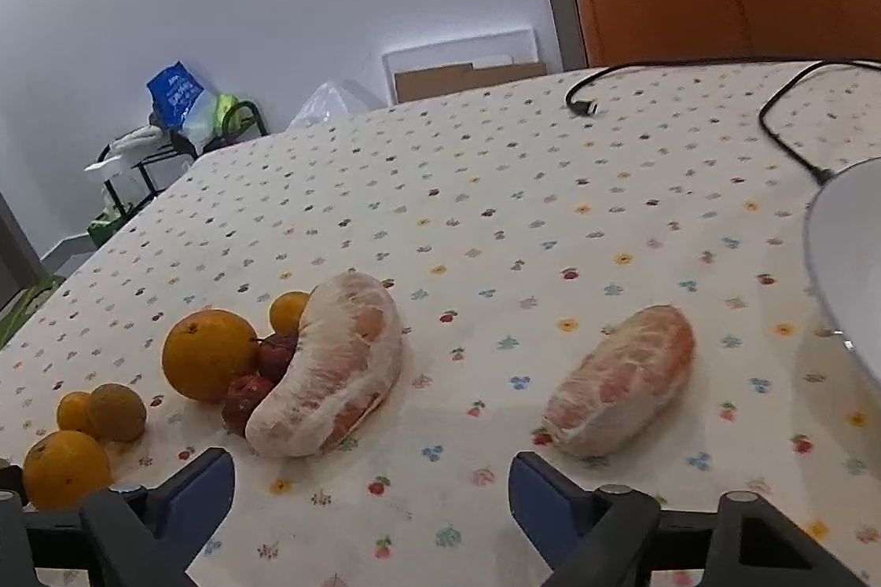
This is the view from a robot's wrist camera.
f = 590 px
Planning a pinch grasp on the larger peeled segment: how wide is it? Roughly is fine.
4 centimetres
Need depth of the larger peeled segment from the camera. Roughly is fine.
21 centimetres
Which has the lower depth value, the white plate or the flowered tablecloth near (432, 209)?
the white plate
